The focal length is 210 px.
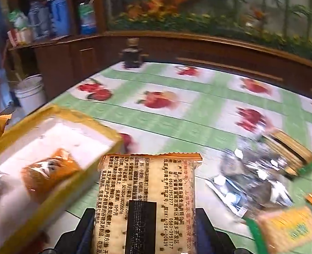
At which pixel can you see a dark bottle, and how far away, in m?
(133, 56), 0.640 m

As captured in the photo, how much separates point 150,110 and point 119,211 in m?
0.341

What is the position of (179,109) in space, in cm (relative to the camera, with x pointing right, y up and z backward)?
(4.9, 3.7, -43.7)

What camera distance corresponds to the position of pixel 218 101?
0.468m

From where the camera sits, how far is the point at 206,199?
25.4 centimetres

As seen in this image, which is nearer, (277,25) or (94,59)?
(277,25)

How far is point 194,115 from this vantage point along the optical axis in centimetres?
41.9

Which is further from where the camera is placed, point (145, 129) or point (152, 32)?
point (152, 32)

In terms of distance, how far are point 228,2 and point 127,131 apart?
3.732 feet

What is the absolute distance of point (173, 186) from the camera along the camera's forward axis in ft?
0.376

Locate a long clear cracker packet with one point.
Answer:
(148,190)

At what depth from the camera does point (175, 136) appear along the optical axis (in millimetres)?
364

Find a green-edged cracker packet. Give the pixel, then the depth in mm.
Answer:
(290, 227), 191 mm

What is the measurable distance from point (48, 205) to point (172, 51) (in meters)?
1.251

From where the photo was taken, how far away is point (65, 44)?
4.481 feet

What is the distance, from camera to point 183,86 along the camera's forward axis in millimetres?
532

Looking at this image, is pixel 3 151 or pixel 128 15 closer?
pixel 3 151

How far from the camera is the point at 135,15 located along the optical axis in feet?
4.289

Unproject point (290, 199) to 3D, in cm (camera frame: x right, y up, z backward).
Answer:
(18.4, -8.9, -23.5)

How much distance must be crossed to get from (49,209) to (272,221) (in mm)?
260
